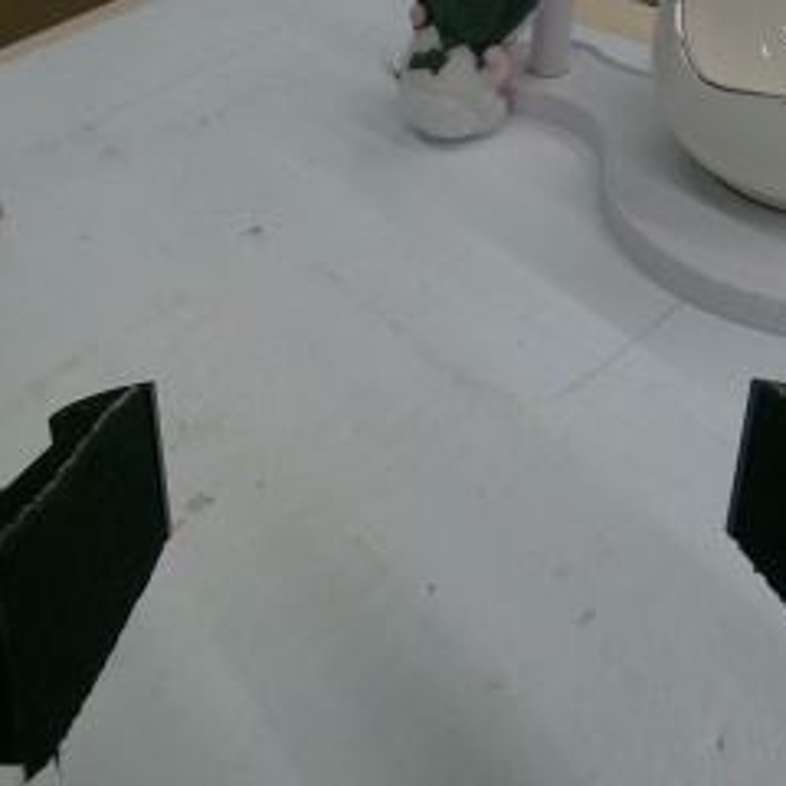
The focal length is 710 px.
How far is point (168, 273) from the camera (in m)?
0.317
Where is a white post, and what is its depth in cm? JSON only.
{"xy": [548, 63], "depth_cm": 35.7}
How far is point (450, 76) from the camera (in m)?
0.326
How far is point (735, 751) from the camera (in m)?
0.167
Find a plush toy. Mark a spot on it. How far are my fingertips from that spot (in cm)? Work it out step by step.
Where the fingertips would meet: pixel (428, 433), depth ≈ 11.2 cm
Plush toy: pixel (456, 63), depth ≈ 32.2 cm
Ahead = object depth − fingertip depth = 32.2 − 11.2 = 21.0 cm
Right of the fingertips ≈ 2.9 cm
Down from the fingertips ≈ -15.6 cm
Straight-line distance = √(ahead² + right² + down²) = √(21.0² + 2.9² + (-15.6)²) = 26.3 cm
